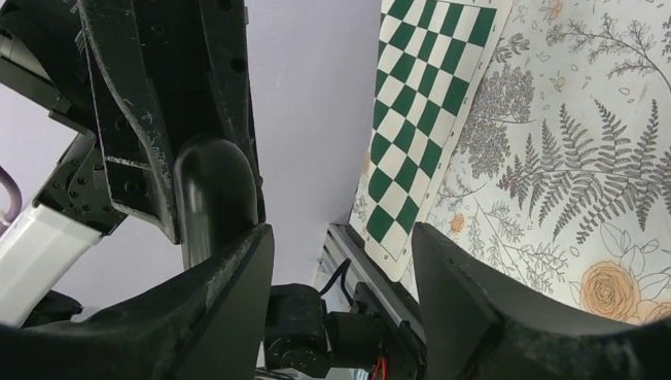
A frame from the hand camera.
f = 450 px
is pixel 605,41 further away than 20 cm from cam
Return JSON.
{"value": true}

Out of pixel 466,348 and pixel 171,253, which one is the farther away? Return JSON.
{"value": "pixel 171,253"}

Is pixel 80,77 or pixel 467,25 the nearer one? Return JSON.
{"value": "pixel 80,77"}

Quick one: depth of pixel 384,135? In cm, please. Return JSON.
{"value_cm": 59.9}

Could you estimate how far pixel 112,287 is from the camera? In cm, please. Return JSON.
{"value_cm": 74.1}

